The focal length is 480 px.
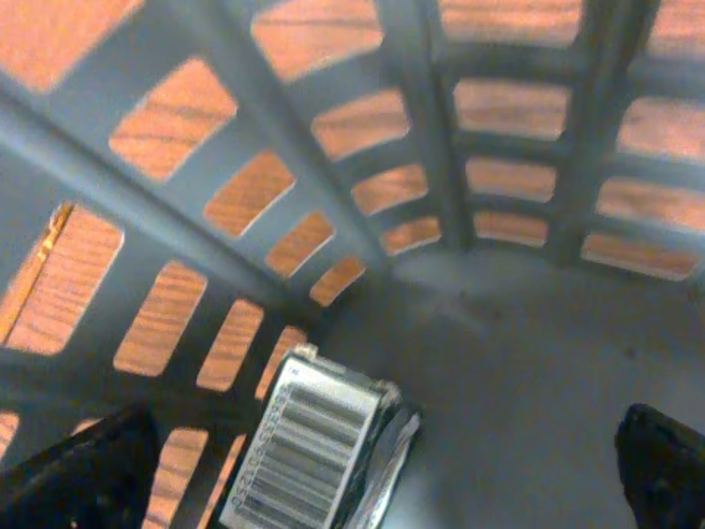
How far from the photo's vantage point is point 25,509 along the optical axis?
6.6 centimetres

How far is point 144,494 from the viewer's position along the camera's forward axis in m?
0.094

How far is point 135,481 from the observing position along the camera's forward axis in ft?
0.298

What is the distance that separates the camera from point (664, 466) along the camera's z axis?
0.076m

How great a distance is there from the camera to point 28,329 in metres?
0.254

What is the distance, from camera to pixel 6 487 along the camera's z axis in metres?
0.066

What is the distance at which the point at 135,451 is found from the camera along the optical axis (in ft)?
0.299

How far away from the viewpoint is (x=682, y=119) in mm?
183

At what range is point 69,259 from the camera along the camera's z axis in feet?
0.864
